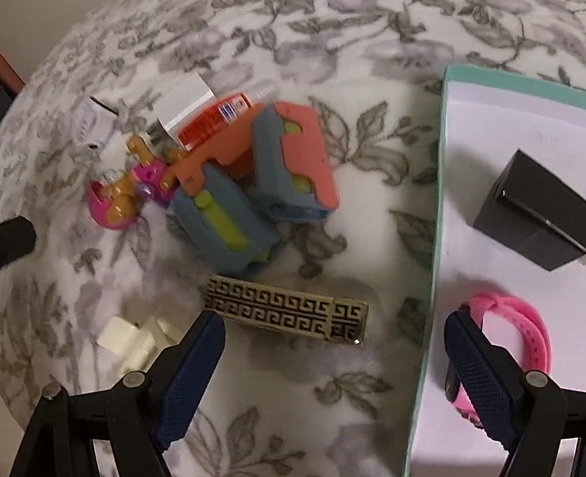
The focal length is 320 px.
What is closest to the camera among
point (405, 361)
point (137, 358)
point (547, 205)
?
point (547, 205)

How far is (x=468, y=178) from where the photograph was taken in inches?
5.89

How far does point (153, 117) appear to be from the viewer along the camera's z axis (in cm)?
23.7

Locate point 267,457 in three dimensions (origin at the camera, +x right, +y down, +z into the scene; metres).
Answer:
(-0.016, 0.110, 0.132)

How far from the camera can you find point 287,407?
0.457 ft

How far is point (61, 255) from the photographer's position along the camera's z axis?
0.711 feet

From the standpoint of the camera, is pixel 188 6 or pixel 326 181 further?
pixel 188 6

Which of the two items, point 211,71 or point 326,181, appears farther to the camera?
point 211,71

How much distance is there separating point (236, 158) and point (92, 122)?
17.3cm

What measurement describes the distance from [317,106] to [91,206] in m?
0.16

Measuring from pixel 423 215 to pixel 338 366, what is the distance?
87 millimetres

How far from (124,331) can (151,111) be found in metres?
0.19

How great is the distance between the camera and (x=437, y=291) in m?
0.14

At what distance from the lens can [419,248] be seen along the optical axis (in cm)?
14.8

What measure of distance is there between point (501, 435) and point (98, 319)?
0.23m

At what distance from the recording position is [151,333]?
0.502 feet

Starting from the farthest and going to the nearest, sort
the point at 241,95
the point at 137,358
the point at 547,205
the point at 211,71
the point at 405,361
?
1. the point at 211,71
2. the point at 241,95
3. the point at 137,358
4. the point at 405,361
5. the point at 547,205

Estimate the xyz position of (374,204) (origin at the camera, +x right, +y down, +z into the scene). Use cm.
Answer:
(4.2, -1.8, 16.2)

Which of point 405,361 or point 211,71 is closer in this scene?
point 405,361

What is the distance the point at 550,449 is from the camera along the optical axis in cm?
3.8

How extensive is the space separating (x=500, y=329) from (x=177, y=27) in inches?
16.18

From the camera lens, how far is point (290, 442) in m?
0.13

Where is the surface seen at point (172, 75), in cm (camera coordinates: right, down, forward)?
(-11.7, -14.9, 25.3)
